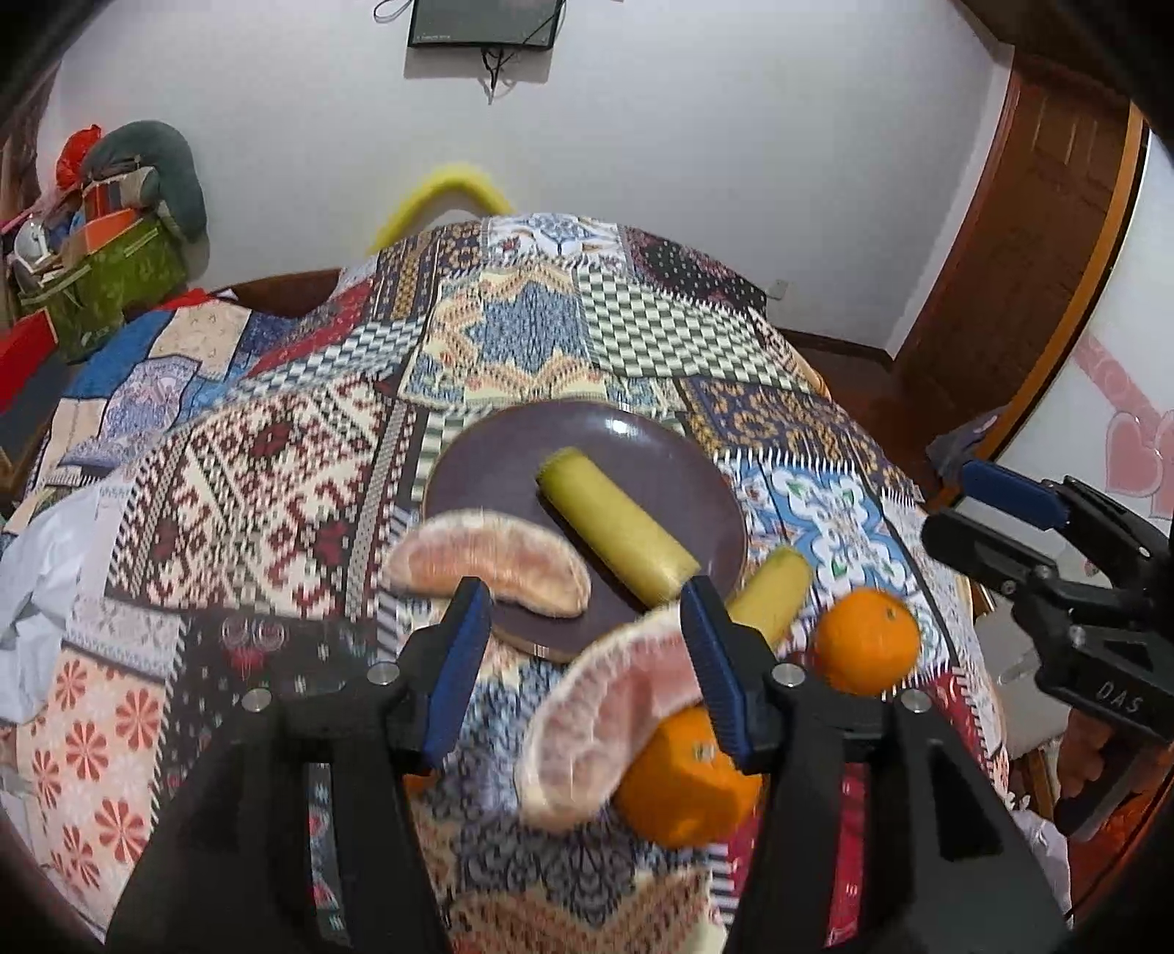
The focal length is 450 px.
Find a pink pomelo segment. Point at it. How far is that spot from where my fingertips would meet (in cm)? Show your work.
Where the fingertips would meet: pixel (587, 590), depth ~ 13.1 cm
Pink pomelo segment: pixel (492, 561), depth ~ 21.6 cm
Ahead = object depth - fingertip depth = 21.6 - 13.1 = 8.5 cm
Right of the fingertips ~ -4.7 cm
Down from the fingertips ~ 0.9 cm
Distance = sqrt(ahead**2 + right**2 + down**2) = sqrt(8.5**2 + (-4.7)**2 + 0.9**2) = 9.8 cm
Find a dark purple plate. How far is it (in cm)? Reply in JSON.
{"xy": [661, 455], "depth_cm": 31.3}
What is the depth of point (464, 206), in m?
1.174
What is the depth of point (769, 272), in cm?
156.6
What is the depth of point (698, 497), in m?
0.293
